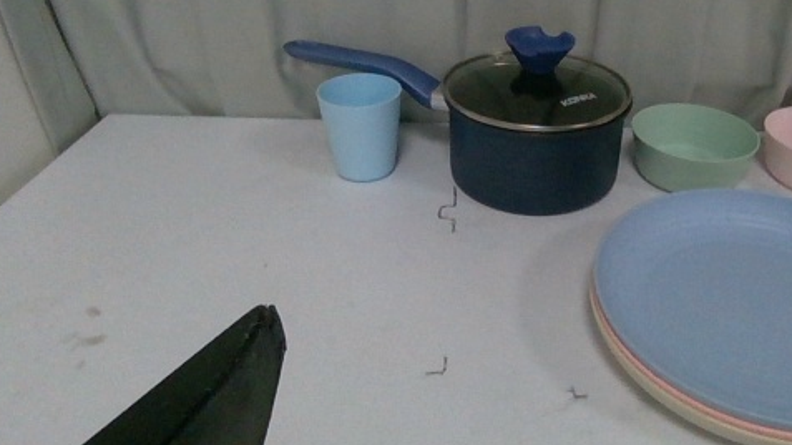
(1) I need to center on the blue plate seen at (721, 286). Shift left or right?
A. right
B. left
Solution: A
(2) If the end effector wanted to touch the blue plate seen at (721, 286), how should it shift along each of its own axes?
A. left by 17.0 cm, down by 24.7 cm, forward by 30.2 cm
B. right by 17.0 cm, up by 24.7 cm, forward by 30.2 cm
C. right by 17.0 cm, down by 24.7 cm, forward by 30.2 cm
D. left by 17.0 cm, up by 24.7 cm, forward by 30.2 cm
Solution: C
